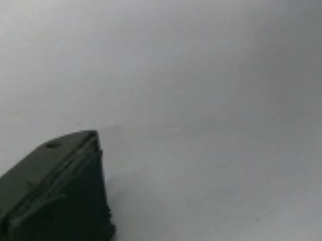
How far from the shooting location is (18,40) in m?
0.139

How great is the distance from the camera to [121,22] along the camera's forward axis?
5.39 inches

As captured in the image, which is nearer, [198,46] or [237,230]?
[237,230]

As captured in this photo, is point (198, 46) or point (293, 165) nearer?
point (293, 165)

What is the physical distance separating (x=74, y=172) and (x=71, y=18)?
72mm

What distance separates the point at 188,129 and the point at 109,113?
2.2cm

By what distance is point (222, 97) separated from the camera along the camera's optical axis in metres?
0.118

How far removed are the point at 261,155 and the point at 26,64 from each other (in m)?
0.072

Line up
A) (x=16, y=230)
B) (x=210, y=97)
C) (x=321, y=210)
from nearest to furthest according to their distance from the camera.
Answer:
(x=16, y=230)
(x=321, y=210)
(x=210, y=97)

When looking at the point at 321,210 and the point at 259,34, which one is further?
the point at 259,34

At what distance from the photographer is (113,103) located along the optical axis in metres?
0.123

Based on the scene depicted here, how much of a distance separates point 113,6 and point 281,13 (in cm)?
5.1

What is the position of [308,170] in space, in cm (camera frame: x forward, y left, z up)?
(10.3, -3.7, -1.3)

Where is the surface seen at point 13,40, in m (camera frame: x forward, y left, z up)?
(0.140, 0.042, 0.023)

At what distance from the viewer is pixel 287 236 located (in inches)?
3.79

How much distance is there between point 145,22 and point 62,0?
28 mm

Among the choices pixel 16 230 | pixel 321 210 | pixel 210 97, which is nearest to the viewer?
pixel 16 230

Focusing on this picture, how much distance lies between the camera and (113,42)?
13.4 cm

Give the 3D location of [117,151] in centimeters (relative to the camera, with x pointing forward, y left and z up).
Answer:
(11.5, 1.1, -0.8)

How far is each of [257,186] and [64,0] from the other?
85 millimetres

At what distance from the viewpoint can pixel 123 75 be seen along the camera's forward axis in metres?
0.127

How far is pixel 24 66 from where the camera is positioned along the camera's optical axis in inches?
5.28

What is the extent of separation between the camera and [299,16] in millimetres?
128
